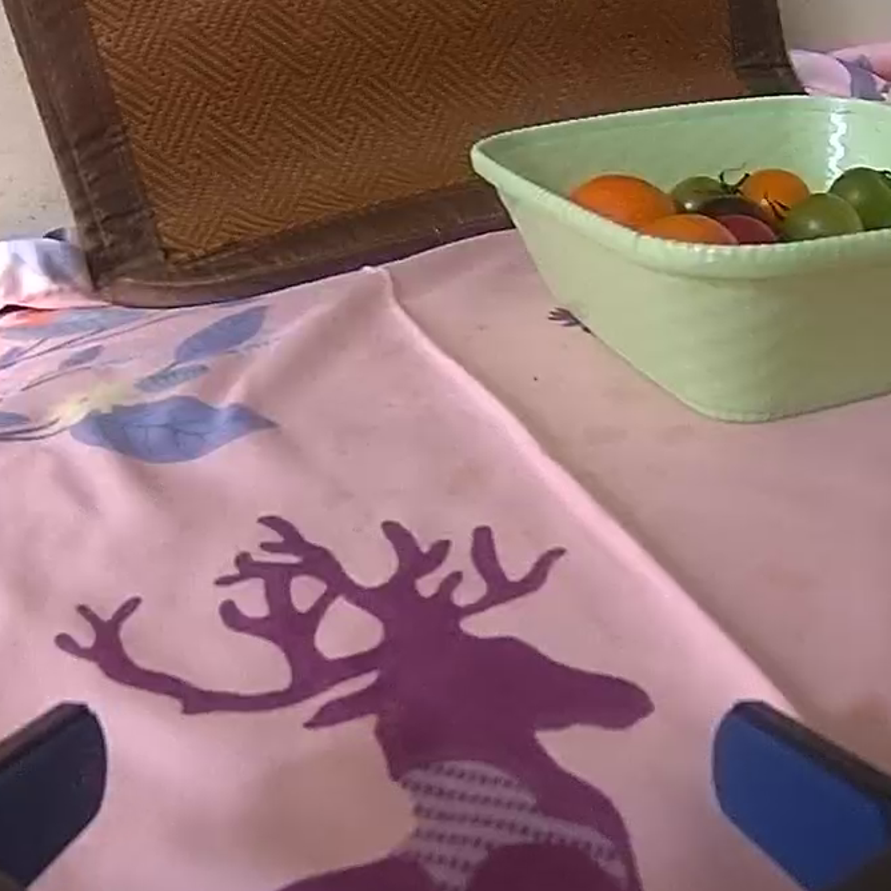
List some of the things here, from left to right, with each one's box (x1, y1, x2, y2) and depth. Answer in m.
orange fruit: [570, 173, 675, 228]; 0.286 m
orange fruit: [738, 168, 810, 227]; 0.332 m
green tomato: [780, 192, 864, 241]; 0.307 m

